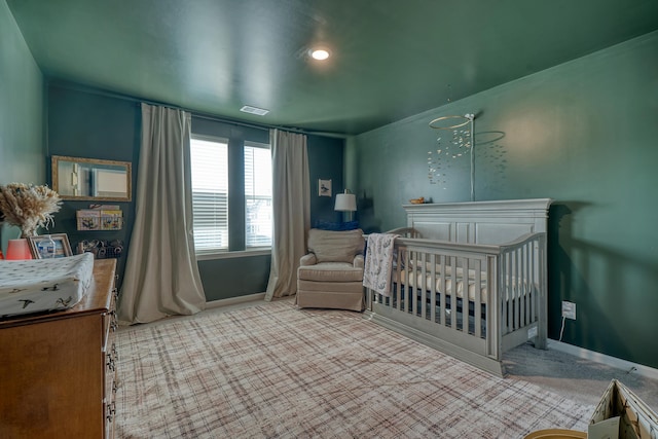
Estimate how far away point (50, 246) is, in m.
1.648
